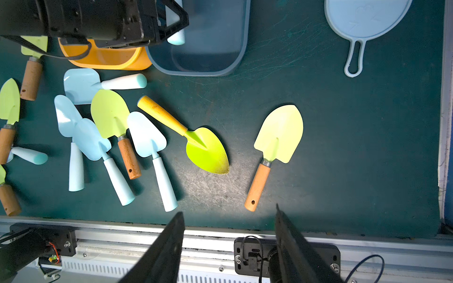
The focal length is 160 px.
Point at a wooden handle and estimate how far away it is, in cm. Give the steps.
Pixel: (128, 153)
Opposite edges: (122, 138), (136, 178)
Size in the image = √((136 - 122)² + (178 - 138)²) = 42 px
Real size ≈ 8.3 cm
Distance from the camera = focal length · real size / size in the image = 160 · 8.3 / 42 = 31.6 cm
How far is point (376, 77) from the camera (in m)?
0.266
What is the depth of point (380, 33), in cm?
25.5
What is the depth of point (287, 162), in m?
0.303
